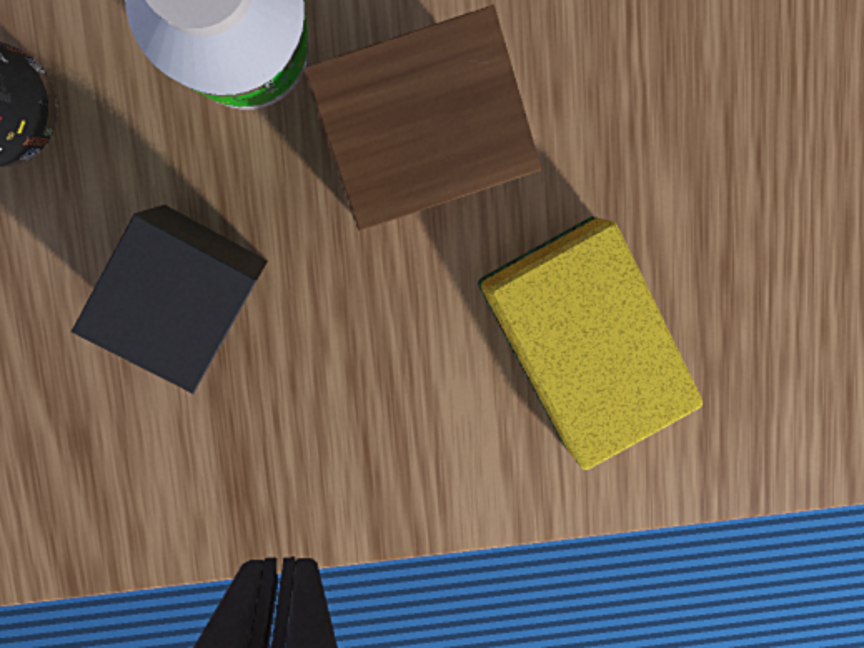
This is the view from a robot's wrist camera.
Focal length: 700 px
What side-to-side motion aligns the claw with the block seen at (168, 295)? Answer: Left by 5.7cm.
What side-to-side motion aligns the claw with the sponge seen at (591, 340)? Answer: Right by 12.3cm.
What side-to-side motion aligns the claw with the bottle seen at (218, 7)? Answer: Left by 2.3cm.
What side-to-side motion aligns the claw with the block seen at (423, 117)? Answer: Right by 3.9cm.
Give the up/down error between the gripper's forward axis and the block seen at (168, 295), measured in the wrist camera view. Answer: Up by 1.3cm.
In this camera frame, is the block seen at (423, 117) above or below where the gripper is pointing, i.e. should it move up or down? Answer: Up.
